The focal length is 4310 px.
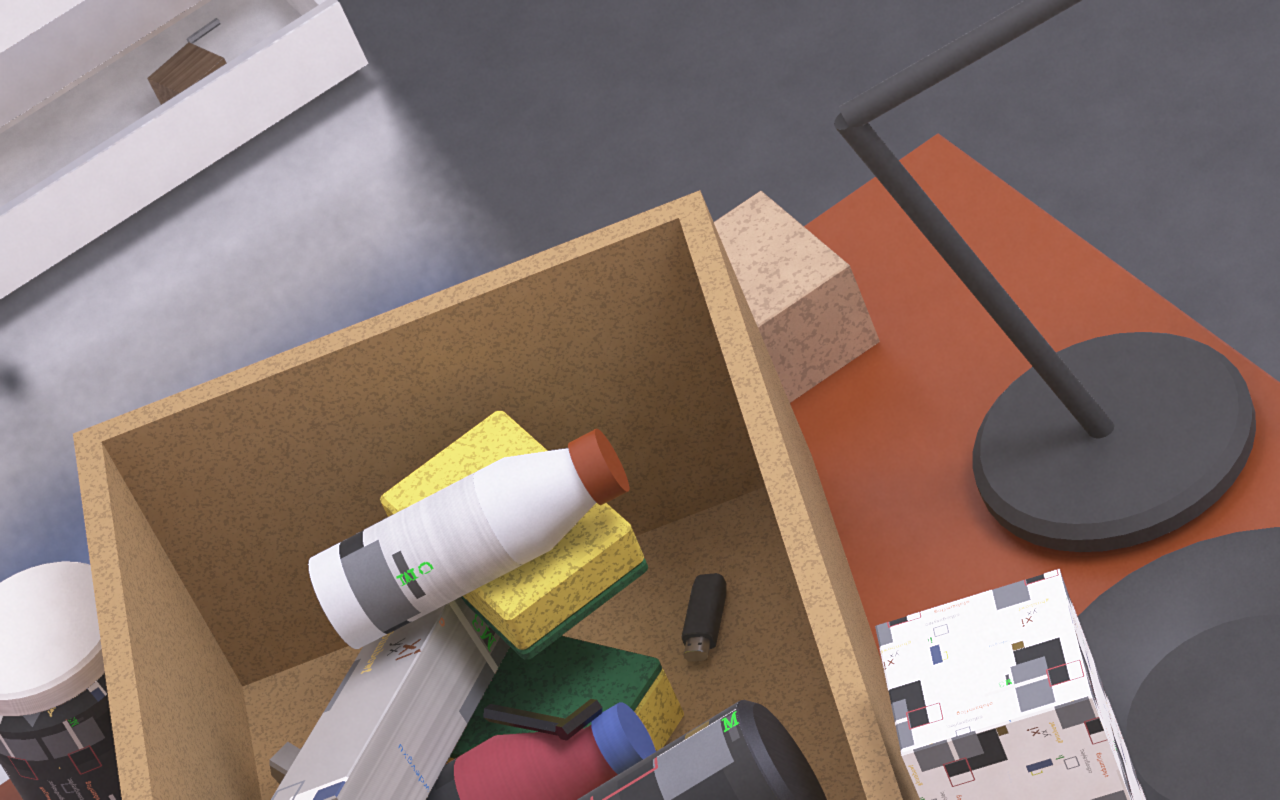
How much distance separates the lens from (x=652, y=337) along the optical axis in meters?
1.933

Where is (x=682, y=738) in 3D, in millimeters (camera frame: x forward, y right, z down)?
(1691, 17, 133)

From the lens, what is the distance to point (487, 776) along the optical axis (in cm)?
180.1

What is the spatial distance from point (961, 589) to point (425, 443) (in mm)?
250

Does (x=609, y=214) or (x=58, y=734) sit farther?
(x=609, y=214)

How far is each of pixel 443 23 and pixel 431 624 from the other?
5.961ft

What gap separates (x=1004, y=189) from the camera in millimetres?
2102

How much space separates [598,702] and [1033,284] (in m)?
0.363

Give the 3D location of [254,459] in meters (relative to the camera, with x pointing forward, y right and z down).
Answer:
(1.934, -0.173, 0.027)

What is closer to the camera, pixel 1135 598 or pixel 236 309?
pixel 1135 598

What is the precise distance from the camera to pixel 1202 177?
3182mm

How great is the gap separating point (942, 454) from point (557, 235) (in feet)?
4.647

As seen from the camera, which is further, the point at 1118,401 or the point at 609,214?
the point at 609,214

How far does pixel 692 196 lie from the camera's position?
1.900 meters

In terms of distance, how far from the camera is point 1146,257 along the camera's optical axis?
3.140 m

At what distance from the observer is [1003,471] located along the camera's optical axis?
76.24 inches

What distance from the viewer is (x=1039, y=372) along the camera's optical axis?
1903mm
